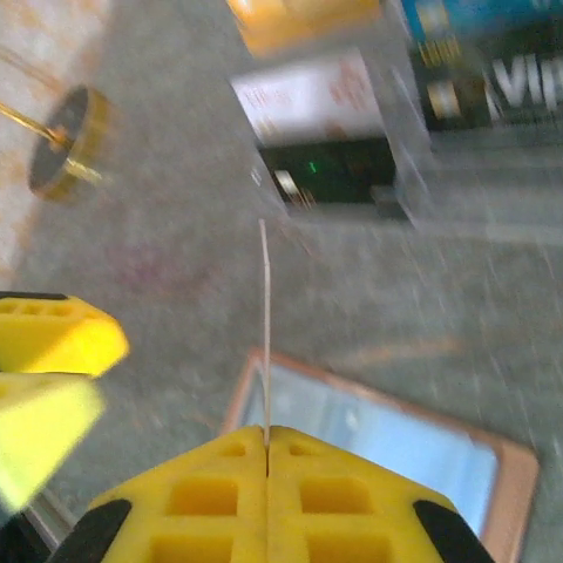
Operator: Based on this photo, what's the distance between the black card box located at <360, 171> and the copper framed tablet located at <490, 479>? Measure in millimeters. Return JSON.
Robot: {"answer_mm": 148}
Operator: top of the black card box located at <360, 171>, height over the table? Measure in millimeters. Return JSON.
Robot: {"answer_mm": 44}
